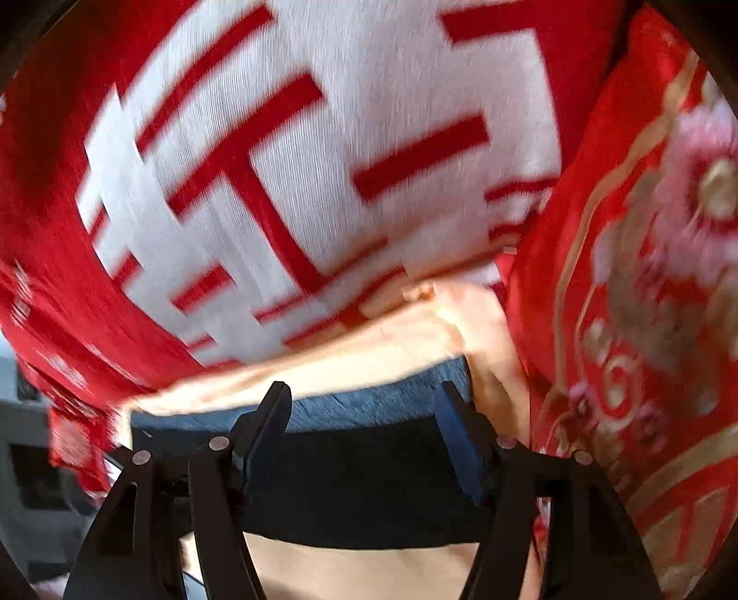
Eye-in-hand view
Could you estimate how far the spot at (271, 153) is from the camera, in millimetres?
Around 124 millimetres
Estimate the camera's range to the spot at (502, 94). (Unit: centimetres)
Around 9.8 centimetres
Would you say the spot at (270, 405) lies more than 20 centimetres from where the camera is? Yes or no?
No
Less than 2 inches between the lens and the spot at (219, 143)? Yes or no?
No
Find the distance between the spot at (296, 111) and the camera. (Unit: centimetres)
Around 10.7 centimetres
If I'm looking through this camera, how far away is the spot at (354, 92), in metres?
Around 0.102 metres
